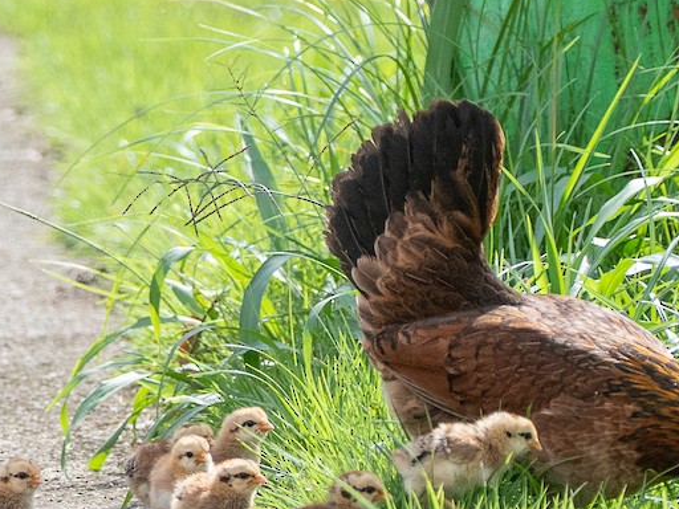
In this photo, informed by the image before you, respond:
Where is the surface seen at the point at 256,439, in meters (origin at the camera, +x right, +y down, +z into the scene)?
(-0.22, 0.50, 9.66)

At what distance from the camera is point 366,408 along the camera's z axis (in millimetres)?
9850

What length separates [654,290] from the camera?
399 inches

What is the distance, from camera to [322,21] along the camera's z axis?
1197 centimetres

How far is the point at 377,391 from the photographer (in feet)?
32.6

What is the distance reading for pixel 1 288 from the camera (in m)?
14.4

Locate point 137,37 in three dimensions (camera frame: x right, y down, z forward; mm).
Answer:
(-1147, -1230, 20400)

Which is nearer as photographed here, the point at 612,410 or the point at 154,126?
the point at 612,410

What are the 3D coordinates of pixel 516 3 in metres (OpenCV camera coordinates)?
(0.53, -0.75, 10.63)

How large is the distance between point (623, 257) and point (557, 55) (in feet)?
2.15

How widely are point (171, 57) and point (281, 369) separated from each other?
916 centimetres

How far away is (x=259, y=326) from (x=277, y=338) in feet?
0.69

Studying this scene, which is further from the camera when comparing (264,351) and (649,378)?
(264,351)

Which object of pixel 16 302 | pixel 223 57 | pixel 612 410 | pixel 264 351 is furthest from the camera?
pixel 223 57

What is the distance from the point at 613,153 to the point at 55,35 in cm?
1078

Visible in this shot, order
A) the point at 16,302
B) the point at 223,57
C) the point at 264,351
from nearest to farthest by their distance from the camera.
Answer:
the point at 264,351 < the point at 16,302 < the point at 223,57

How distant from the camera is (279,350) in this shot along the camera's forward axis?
10.4 m

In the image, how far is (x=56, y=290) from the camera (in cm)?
1431

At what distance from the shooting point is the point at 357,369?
10.1 meters

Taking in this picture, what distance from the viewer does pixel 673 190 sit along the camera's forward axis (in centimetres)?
1088

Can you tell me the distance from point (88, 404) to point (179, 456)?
1.07 meters

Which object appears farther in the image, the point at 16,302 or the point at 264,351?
the point at 16,302

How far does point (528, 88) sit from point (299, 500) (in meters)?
2.20
